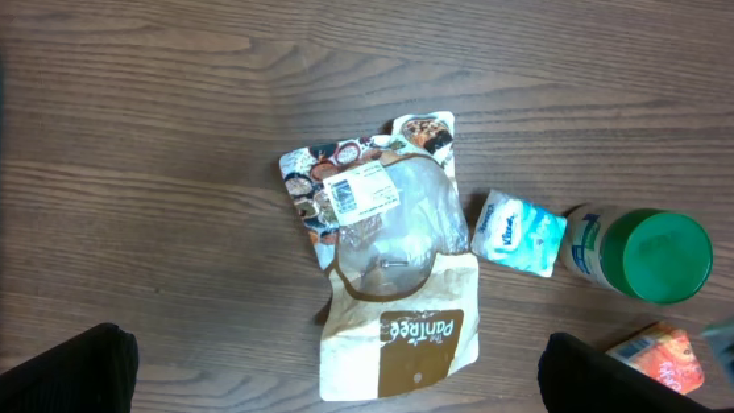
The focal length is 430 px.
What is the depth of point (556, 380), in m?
0.089
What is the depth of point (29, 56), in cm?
34.8
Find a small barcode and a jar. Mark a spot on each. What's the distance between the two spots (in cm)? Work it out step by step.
Small barcode: pixel (347, 205), depth ~ 31.5 cm
Jar: pixel (637, 250), depth ~ 29.3 cm
Difference across the image ~ 20.2 cm
Depth difference = 31.5 - 29.3 = 2.2 cm
Distance = sqrt(difference across the image**2 + depth difference**2) = sqrt(20.2**2 + 2.2**2) = 20.3 cm
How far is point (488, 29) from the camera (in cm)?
36.4
